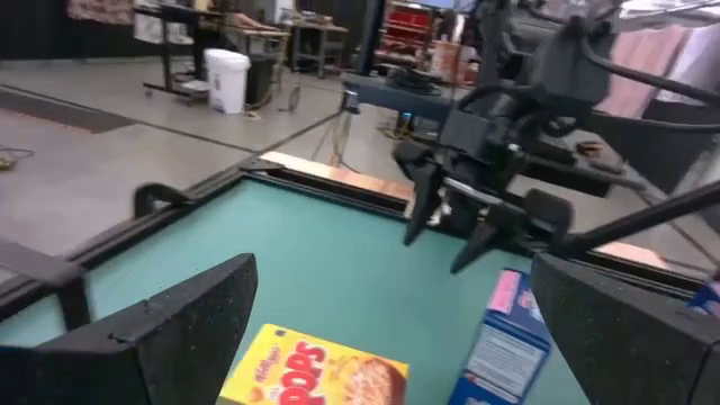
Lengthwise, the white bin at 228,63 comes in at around 67 centimetres.
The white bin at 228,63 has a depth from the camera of 402 centimetres.
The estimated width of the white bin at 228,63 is 41 centimetres.
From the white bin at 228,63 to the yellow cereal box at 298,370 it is 436 centimetres.
